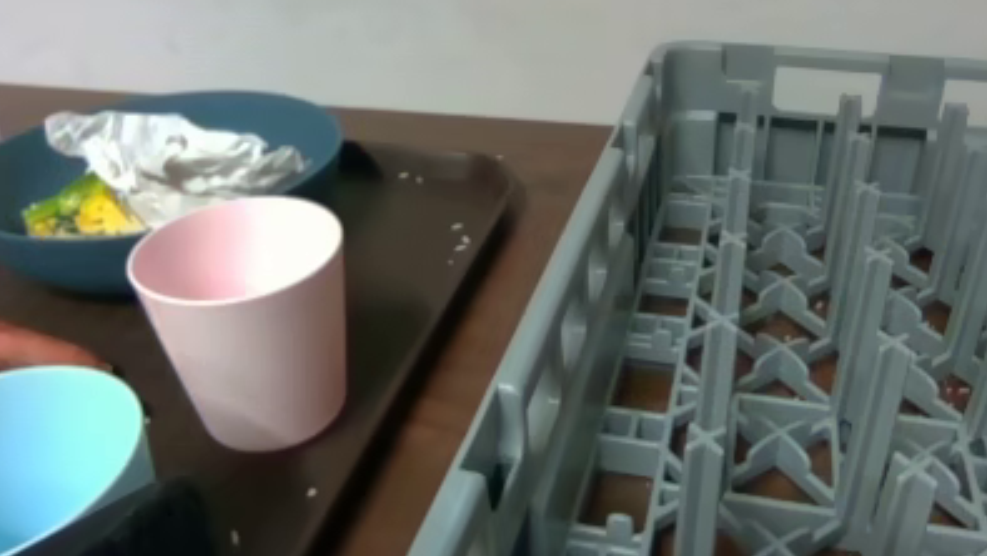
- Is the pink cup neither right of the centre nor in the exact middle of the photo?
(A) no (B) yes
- (B)
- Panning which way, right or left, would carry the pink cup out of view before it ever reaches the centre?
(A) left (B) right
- (B)
